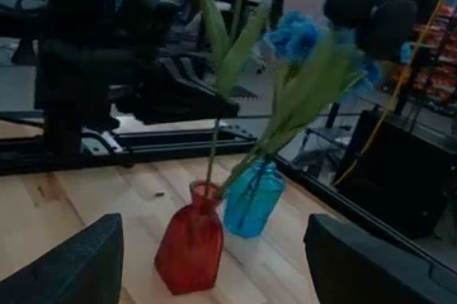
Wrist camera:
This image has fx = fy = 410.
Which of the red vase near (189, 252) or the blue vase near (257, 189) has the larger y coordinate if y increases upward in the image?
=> The blue vase.
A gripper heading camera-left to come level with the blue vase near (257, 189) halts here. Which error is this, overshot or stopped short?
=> Overshot.
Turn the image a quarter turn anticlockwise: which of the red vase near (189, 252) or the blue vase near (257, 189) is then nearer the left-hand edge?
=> The blue vase.
